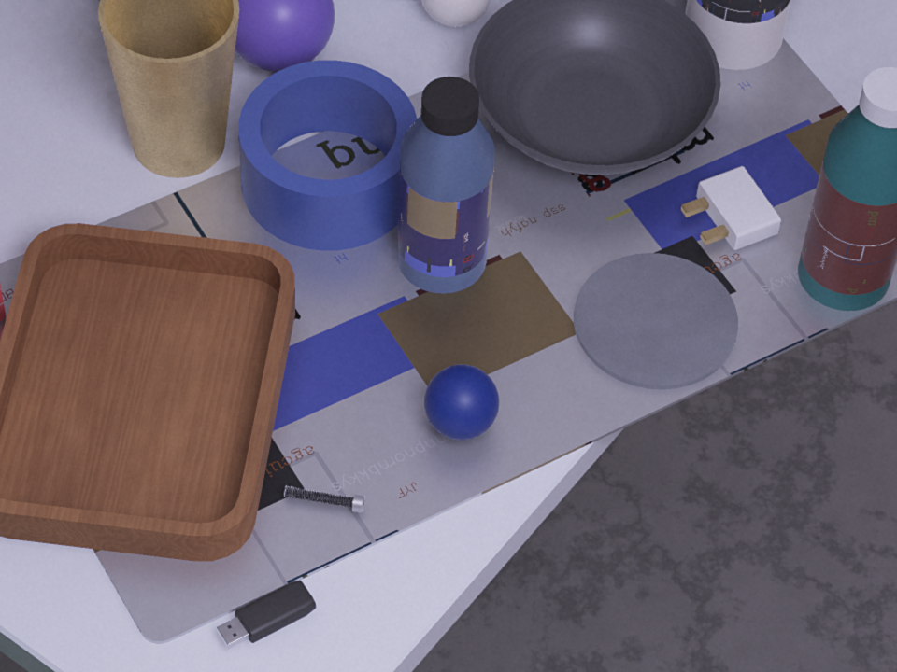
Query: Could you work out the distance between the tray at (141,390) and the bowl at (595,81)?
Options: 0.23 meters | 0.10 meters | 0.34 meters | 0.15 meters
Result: 0.34 meters
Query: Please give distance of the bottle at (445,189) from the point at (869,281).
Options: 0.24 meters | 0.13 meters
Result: 0.24 meters
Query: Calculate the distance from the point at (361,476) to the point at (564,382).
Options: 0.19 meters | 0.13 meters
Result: 0.13 meters
